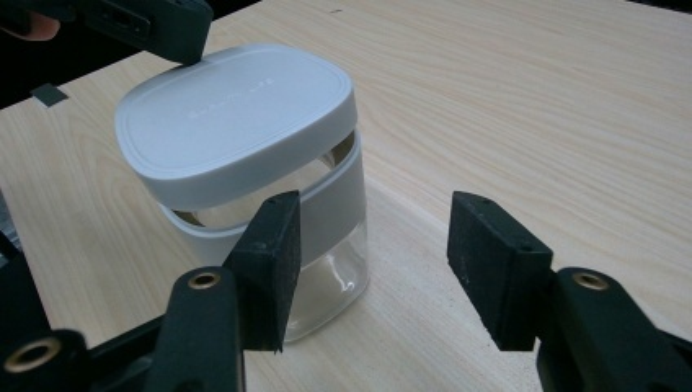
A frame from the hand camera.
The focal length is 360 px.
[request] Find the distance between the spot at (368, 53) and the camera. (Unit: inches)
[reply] 14.4 in
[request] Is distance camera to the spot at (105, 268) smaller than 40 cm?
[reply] yes
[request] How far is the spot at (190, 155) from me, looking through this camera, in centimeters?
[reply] 10.2 cm
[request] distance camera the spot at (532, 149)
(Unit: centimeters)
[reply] 25.9 cm
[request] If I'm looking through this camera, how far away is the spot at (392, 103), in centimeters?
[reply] 30.7 cm
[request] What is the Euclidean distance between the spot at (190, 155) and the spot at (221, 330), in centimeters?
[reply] 6.2 cm
